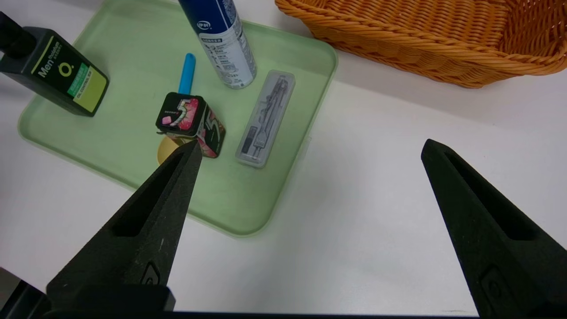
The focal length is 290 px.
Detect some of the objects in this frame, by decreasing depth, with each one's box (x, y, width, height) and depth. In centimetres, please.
- green tray: [19, 0, 319, 236]; 41.9 cm
- blue handled brush: [178, 53, 18, 42]; 37.8 cm
- black green bottle: [0, 12, 109, 105]; 30.6 cm
- blue spray can: [179, 0, 77, 89]; 27.2 cm
- brown wicker basket: [276, 0, 291, 88]; 26.3 cm

